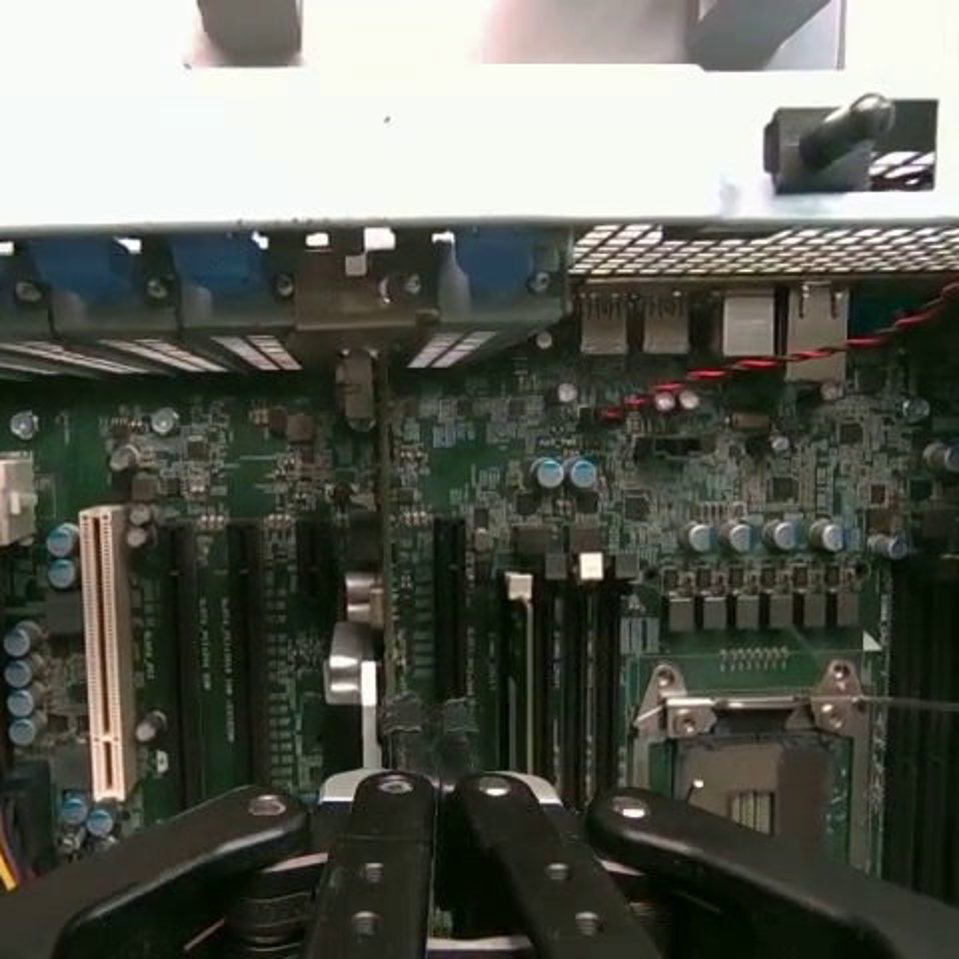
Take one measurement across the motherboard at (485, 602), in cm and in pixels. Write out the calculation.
True size ≈ 27.7 cm
Edges: (6, 584), (904, 618)
Size in the image = √((904 − 6)² + (618 − 584)²) = 899 px
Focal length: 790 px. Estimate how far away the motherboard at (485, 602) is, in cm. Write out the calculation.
Distance = focal length × true size ÷ size in the image = 790 × 27.7 ÷ 899 = 24.3 cm
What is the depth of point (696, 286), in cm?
20.8
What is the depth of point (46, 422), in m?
0.233
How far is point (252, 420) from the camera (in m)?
0.235
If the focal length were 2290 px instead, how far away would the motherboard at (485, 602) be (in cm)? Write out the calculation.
Distance = focal length × true size ÷ size in the image = 2290 × 27.7 ÷ 899 = 70.6 cm
